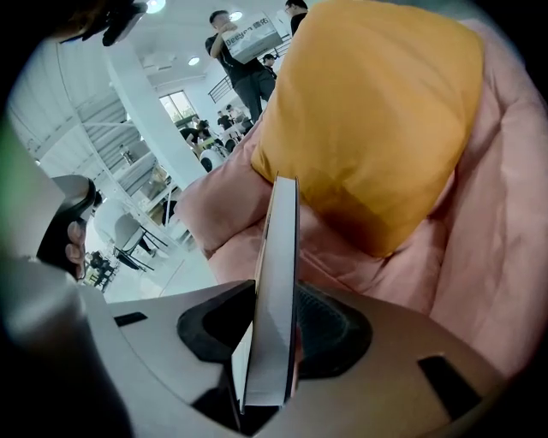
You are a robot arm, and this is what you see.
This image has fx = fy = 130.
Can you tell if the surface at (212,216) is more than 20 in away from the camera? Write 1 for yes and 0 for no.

0

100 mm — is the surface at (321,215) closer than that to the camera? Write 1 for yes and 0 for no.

0

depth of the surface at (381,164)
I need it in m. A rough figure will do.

0.13 m.

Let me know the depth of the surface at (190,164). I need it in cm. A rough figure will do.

99 cm.

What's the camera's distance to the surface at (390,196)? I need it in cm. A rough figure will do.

14 cm.

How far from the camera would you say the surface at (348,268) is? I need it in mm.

204 mm.

